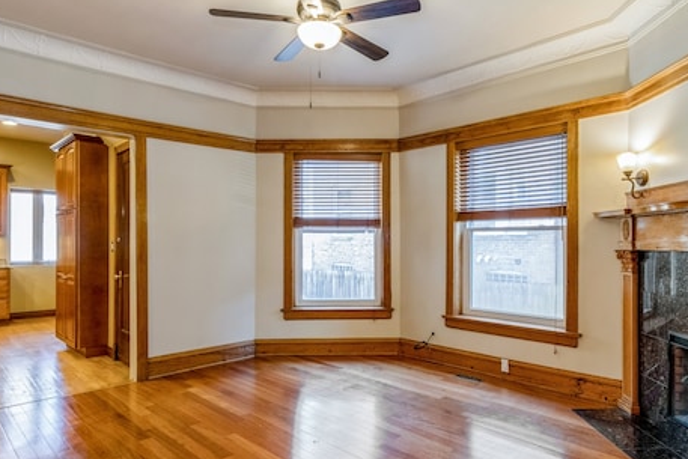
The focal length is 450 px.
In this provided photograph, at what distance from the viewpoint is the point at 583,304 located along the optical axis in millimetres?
3715

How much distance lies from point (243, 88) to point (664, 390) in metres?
4.74

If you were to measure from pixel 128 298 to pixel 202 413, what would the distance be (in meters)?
1.97

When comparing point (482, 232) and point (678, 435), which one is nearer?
point (678, 435)

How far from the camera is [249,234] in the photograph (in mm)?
5149

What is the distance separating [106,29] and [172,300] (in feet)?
8.04

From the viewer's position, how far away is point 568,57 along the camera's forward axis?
386 cm

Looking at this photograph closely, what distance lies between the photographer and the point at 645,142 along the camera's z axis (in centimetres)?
333

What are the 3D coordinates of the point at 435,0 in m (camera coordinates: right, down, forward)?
(0.66, -1.61, 3.28)

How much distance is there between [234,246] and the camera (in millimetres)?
5034

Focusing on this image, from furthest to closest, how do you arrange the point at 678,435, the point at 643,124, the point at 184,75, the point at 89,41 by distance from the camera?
the point at 184,75, the point at 89,41, the point at 643,124, the point at 678,435

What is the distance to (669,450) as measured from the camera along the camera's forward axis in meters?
2.69

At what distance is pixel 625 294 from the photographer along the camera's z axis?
3.43m

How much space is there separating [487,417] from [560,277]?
1.46m

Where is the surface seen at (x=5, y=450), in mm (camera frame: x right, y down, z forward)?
(-2133, 1403, 2868)

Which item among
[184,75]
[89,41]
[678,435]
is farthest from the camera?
[184,75]

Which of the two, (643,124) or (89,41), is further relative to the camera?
(89,41)

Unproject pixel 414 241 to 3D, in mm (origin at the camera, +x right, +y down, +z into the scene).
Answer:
(786, 143, 4952)

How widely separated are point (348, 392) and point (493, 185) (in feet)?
7.84

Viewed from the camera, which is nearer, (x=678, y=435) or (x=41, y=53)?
(x=678, y=435)

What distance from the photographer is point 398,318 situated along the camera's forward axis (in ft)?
16.6

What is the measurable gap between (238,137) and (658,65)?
154 inches

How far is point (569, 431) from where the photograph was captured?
9.91ft
